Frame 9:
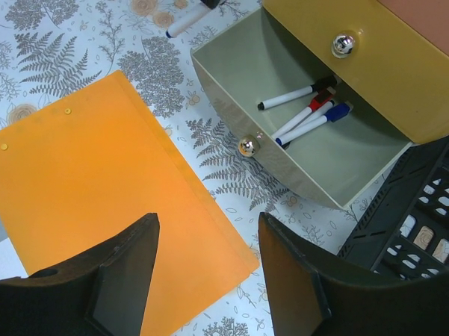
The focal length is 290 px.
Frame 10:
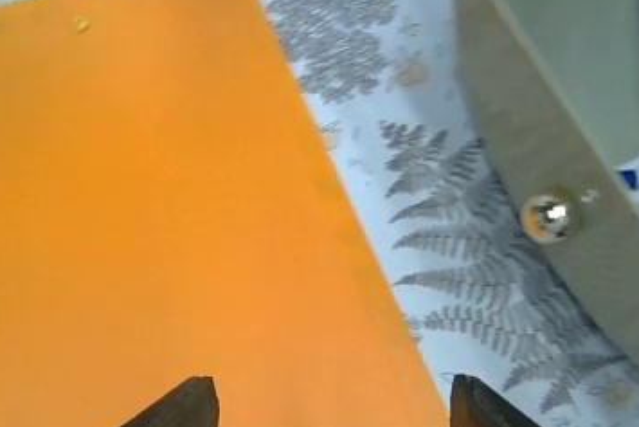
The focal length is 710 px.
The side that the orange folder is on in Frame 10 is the left.
